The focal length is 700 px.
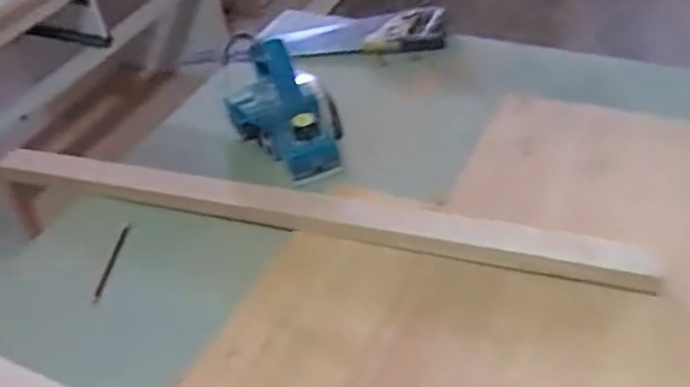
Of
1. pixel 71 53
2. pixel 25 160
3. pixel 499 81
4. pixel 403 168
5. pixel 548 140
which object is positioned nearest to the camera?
pixel 548 140

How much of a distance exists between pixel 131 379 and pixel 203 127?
54.4 cm

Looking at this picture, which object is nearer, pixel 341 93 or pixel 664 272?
pixel 664 272

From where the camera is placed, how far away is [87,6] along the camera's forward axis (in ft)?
7.095

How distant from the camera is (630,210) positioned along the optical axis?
89.1 cm

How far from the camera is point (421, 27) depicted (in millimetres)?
1362

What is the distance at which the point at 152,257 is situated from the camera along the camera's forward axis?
3.322 feet

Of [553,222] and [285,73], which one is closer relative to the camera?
[553,222]

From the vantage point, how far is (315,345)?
2.652 feet

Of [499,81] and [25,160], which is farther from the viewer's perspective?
[499,81]

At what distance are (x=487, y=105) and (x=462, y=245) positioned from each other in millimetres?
528

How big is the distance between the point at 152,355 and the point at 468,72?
30.97 inches

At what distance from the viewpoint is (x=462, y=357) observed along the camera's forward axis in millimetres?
764

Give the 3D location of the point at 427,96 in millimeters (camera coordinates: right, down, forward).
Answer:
(162, -190, 1369)

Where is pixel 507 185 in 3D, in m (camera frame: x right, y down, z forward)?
(0.228, -0.011, 0.977)

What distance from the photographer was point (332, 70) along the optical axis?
1378mm

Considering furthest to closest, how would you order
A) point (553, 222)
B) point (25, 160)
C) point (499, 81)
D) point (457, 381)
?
point (499, 81)
point (25, 160)
point (553, 222)
point (457, 381)

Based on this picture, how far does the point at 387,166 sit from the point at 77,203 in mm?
622

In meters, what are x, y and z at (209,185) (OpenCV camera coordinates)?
(-0.200, -0.012, 1.033)

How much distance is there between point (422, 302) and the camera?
0.824 metres

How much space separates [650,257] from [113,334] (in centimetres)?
67.5

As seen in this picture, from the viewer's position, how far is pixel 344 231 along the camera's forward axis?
0.939 m

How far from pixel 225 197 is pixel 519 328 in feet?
1.515
